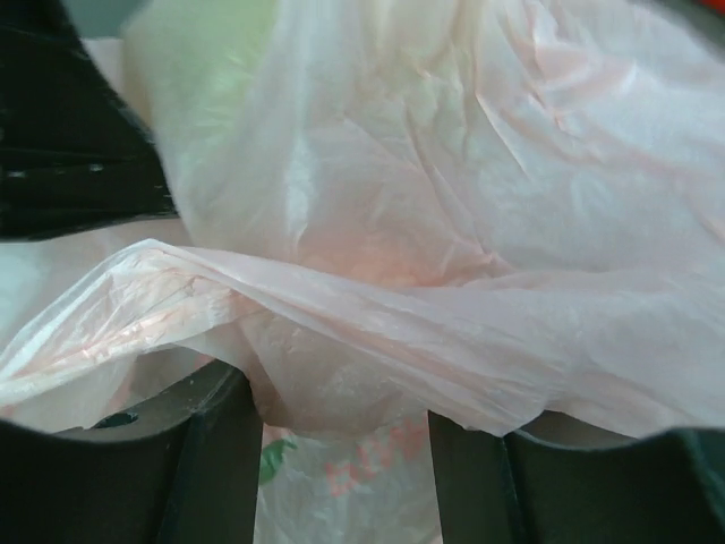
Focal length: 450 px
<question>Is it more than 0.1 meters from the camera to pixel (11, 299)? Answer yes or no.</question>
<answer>yes</answer>
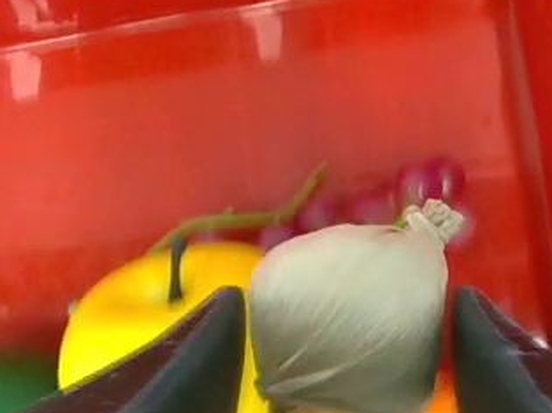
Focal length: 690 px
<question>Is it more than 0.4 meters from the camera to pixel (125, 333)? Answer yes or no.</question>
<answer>no</answer>
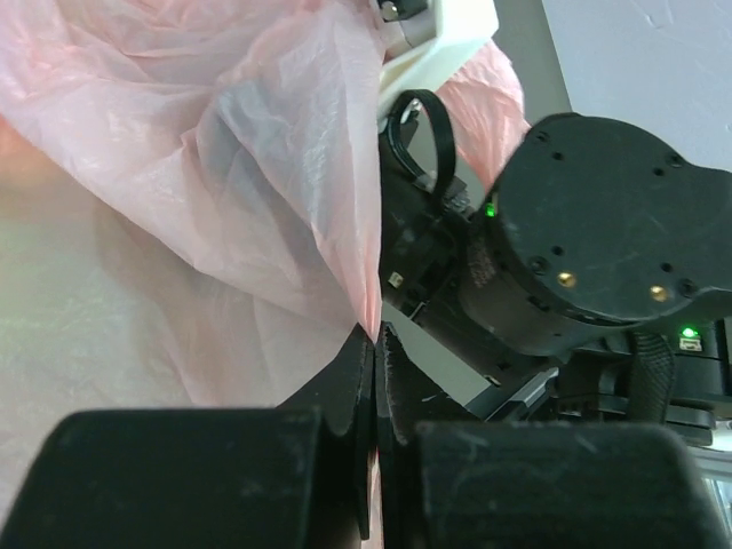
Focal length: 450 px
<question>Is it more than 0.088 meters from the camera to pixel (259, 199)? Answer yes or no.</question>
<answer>yes</answer>
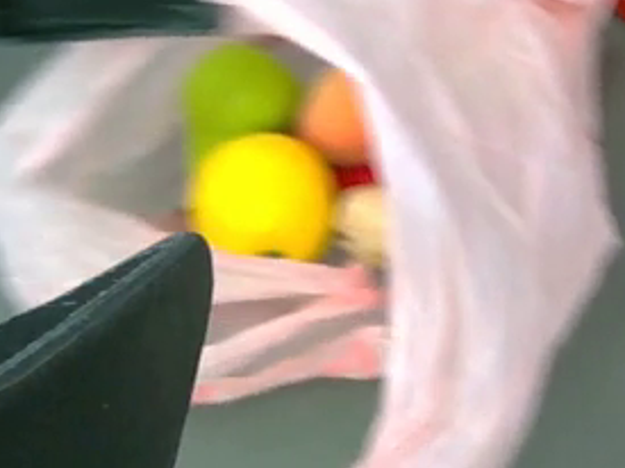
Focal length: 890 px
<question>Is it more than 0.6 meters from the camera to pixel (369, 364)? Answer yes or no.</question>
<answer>no</answer>
